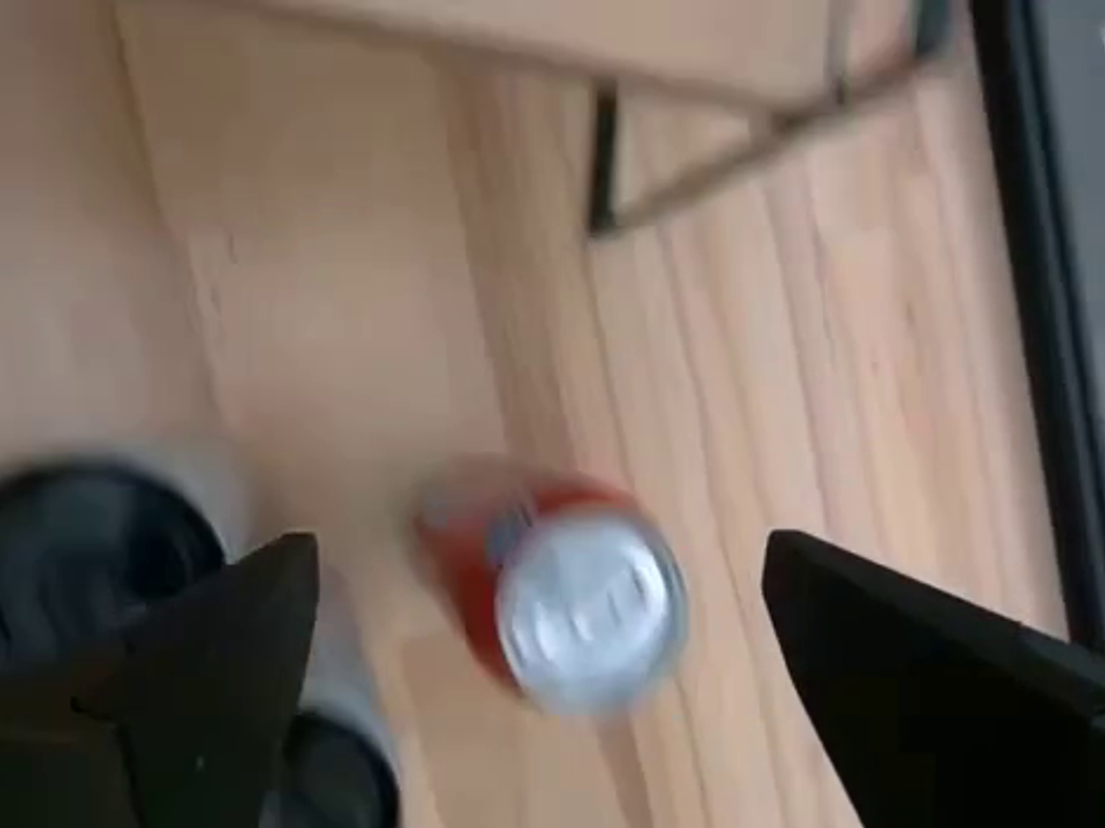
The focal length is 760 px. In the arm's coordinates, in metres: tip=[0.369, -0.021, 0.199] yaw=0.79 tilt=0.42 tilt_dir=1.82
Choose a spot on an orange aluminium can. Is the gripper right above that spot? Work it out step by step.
Orange aluminium can: at (544, 544)
Spot straight below the gripper: (393, 467)
Error right in the picture ≈ 0.025 m
Error up in the picture ≈ -0.013 m
Picture right, in the arm's axes = (cos(yaw), sin(yaw)) = (cos(0.79), sin(0.79)) = (0.704, 0.710)
Picture up, in the arm's axes = (-sin(yaw), cos(yaw)) = (-0.710, 0.704)
Move = error right × picture right + error up × picture up = 0.025 × (0.704, 0.710) + (-0.013) × (-0.710, 0.704) = (0.027, 0.009) m
Goal = tip + move = (0.369, -0.021) + (0.027, 0.009) = (0.396, -0.012) m
Length of the move = √(0.027² + 0.009²) = 0.028 m
Lined up (within 0.02 m)? 0.028 ≥ 0.02, so no
